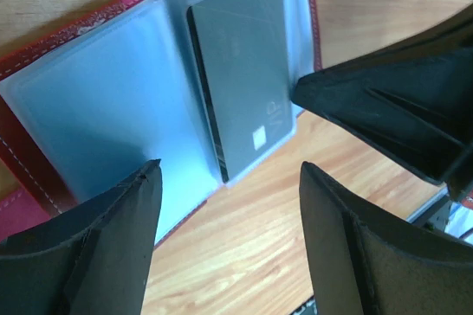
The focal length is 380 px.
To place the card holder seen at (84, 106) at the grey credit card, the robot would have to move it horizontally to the right in the image.
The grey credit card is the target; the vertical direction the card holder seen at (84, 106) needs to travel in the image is up.
